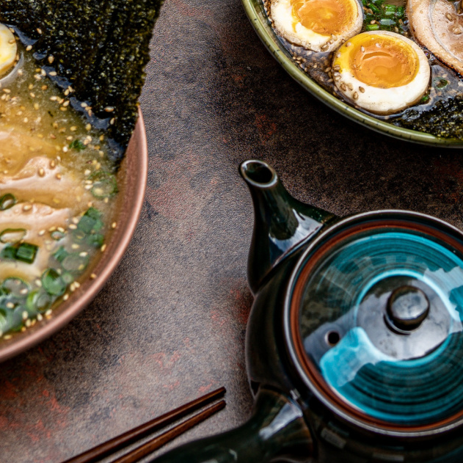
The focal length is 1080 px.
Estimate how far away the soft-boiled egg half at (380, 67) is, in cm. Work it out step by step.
Edge pixels: (332, 71), (430, 71)
Physical size ≈ 5.0 cm
Size in pixels = 430 - 332 = 98 px
Distance = focal length * physical size / size in pixels = 1080 * 5.0 / 98 = 55.1 cm
